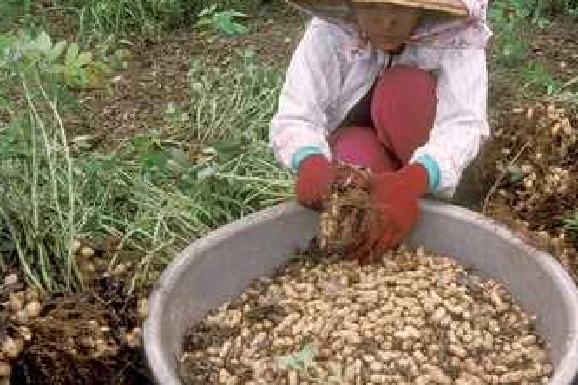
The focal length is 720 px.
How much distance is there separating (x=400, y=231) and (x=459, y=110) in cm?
37

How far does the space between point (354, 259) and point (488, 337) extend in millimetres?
391

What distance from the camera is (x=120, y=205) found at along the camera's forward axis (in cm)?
211

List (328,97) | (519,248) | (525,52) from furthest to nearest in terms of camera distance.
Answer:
(525,52) > (328,97) > (519,248)

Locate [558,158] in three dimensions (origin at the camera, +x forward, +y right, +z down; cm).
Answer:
(187, 71, -9)

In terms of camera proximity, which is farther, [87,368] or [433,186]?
[433,186]

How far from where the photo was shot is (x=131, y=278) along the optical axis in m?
1.65

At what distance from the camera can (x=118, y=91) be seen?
3102 millimetres

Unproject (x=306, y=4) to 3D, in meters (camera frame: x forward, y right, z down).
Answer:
(1.93, 0.05, -0.50)

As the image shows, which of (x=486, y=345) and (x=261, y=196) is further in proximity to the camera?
(x=261, y=196)

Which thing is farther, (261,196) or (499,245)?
(261,196)

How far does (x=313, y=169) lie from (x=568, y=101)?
2.87 ft

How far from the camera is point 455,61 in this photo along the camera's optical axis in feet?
6.19

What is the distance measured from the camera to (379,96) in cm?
198

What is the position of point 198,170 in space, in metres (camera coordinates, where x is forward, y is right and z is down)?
(2.24, -0.28, -0.07)

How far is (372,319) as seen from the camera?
1.68 metres

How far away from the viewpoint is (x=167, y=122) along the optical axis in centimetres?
266

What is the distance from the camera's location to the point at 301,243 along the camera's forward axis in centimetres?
191

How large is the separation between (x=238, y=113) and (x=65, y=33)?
159cm

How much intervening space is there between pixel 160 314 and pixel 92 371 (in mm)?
193

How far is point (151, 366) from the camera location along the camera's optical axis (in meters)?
1.44

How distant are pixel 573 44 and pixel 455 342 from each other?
2.06m

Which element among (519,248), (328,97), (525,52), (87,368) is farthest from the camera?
(525,52)
